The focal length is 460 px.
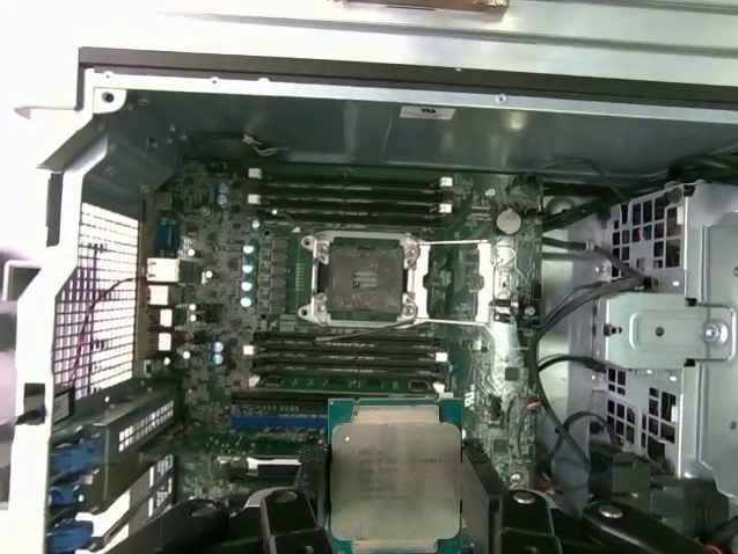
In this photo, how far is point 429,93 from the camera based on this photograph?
22.2cm

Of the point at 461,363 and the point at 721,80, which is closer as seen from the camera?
the point at 461,363

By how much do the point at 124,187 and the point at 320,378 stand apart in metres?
0.19

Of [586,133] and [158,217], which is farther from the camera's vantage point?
[158,217]

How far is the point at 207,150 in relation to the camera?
0.34m

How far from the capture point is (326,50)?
39.5 centimetres

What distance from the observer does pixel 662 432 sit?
0.31 meters

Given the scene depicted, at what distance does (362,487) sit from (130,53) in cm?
21.5

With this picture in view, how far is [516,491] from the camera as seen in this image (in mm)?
114

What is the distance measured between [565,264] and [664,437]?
0.15 metres

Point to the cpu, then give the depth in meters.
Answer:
(392,473), 0.148 meters

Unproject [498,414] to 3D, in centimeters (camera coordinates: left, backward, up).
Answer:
(-10.5, -37.0, -11.1)

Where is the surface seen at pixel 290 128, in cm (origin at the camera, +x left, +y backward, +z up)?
(4.8, -28.1, 9.1)

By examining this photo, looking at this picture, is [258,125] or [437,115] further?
[258,125]

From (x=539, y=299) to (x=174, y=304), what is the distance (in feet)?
0.94

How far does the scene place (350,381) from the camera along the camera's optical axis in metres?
0.36

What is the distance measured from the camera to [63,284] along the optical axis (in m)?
0.22

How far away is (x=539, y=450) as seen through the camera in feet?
1.23
